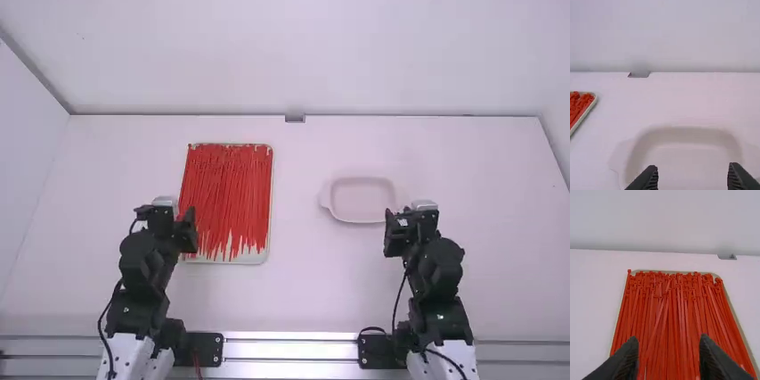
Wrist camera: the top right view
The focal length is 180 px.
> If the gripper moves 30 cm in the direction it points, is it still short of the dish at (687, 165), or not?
No
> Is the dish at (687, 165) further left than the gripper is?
Yes
